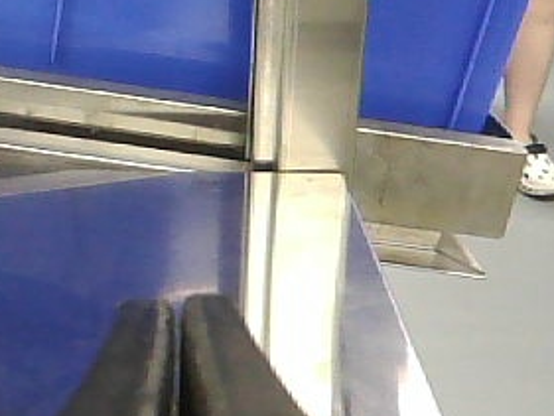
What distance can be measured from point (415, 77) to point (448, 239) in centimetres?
12.9

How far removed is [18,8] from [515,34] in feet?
1.182

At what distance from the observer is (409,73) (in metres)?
0.729

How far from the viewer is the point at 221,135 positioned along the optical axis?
2.198 ft

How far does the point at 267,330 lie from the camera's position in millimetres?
462

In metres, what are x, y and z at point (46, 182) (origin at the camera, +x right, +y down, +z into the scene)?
(-0.144, -0.016, 0.597)

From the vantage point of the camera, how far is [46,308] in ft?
1.526

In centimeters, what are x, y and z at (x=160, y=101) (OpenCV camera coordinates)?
(-7.9, -7.3, 65.8)

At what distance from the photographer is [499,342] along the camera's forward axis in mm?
2077

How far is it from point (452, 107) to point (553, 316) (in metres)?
1.539

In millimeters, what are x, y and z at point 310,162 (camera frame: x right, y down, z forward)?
(22, -30, 638)

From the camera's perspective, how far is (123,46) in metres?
0.685

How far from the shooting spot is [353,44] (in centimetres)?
60.6

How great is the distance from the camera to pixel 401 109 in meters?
0.740

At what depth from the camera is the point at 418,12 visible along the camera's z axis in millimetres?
709

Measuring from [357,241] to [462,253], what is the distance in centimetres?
25.0

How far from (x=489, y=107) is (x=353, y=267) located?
0.278 m

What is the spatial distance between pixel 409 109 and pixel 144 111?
20.6 cm

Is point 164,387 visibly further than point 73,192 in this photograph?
No
